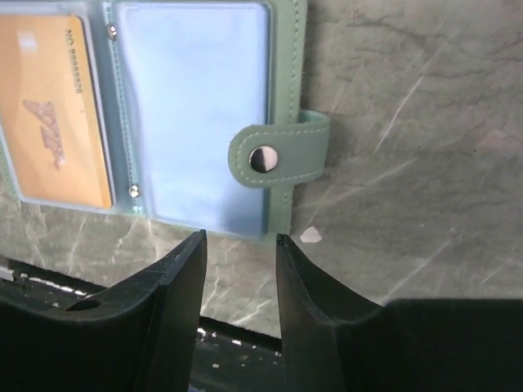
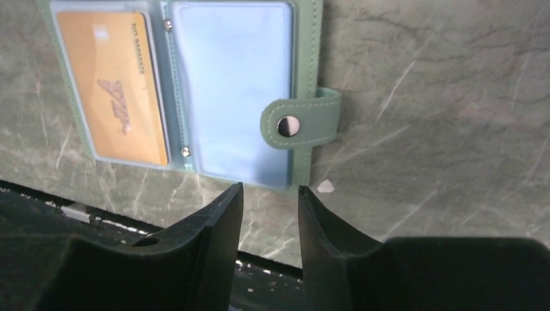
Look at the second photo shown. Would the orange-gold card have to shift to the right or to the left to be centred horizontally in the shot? Right
